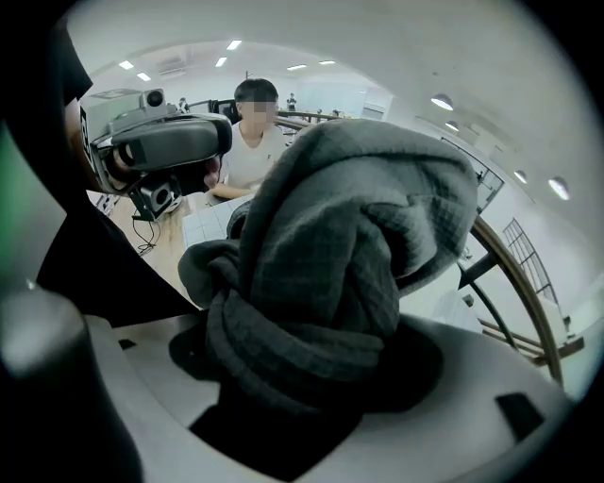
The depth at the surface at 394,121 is 145.0 inches.
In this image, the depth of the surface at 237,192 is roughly 28.4 inches.
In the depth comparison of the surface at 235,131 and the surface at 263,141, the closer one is the surface at 235,131.
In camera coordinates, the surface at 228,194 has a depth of 28.2 inches.
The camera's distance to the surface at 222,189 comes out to 27.8 inches.
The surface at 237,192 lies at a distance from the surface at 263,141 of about 13.1 inches.
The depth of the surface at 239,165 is 28.2 inches.
